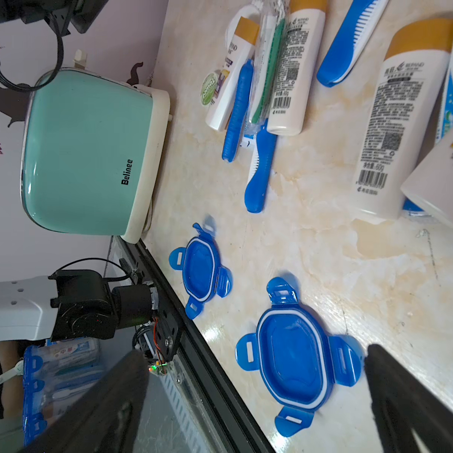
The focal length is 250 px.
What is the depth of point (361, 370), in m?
0.193
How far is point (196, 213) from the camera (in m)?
0.384
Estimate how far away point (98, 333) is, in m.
0.363
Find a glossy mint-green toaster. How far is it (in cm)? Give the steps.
Position in the image: (94, 121)
Opposite edges: (74, 232), (105, 78)
Apparent size = √((105 - 74)² + (232 - 78)²) = 157 px
Real size ≈ 24.3 cm
Distance from the camera = focal length · real size / apparent size = 250 · 24.3 / 157 = 38.7 cm
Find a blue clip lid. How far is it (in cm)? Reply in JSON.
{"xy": [205, 276], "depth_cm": 35.2}
